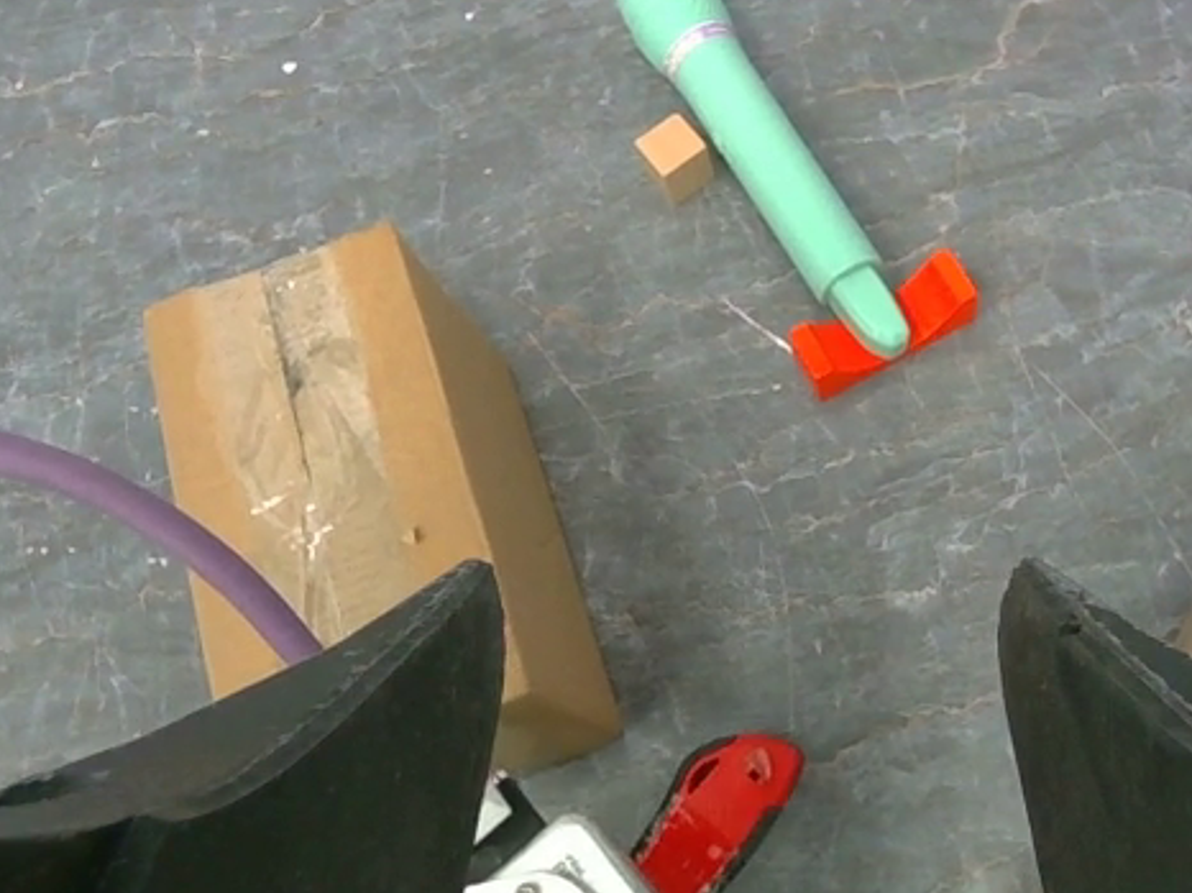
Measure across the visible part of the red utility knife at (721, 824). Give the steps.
Real span ≈ 3.6 cm
Endpoints: (671, 790), (756, 847)
Apparent span = √((756 - 671)² + (847 - 790)²) = 102 px
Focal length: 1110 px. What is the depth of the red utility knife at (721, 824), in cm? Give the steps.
Depth = focal length × real span / apparent span = 1110 × 3.6 / 102 = 39.2 cm
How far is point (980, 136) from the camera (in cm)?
50.2
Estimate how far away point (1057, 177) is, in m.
0.490
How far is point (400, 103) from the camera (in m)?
0.553
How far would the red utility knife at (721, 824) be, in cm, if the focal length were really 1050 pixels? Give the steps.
Depth = focal length × real span / apparent span = 1050 × 3.6 / 102 = 37.1 cm
